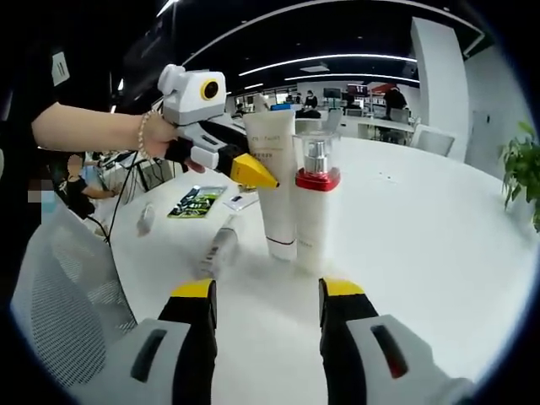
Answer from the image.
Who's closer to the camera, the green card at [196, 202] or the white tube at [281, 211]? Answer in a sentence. Weighing the green card at [196, 202] against the white tube at [281, 211] for camera distance, the nearer is the white tube.
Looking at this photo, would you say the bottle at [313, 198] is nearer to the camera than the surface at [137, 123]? Yes.
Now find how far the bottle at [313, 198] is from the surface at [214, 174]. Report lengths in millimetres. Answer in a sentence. The segment joining the surface at [214, 174] and the bottle at [313, 198] has a length of 515 millimetres.
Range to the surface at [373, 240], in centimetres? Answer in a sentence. The estimated depth of the surface at [373, 240] from the camera is 24.1 centimetres.
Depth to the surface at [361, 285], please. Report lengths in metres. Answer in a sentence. From the lens, the surface at [361, 285] is about 0.181 metres away.
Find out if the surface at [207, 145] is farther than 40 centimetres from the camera No.
